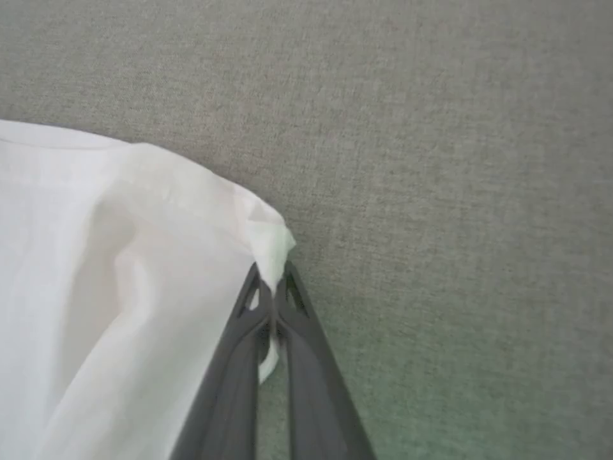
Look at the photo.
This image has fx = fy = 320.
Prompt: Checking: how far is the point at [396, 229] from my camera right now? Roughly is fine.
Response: Somewhere near 129 mm.

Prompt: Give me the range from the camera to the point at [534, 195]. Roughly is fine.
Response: Approximately 130 mm.

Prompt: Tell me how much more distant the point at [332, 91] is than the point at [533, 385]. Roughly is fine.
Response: Depth difference is 34 mm.

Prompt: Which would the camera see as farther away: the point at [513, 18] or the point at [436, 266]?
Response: I'd go with the point at [513, 18].

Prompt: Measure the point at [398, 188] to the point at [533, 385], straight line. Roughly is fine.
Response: 84 mm or so.

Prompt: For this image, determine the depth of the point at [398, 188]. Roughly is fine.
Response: Approximately 133 mm.

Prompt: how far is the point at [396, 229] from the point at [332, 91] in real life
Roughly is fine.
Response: Just about 71 mm.

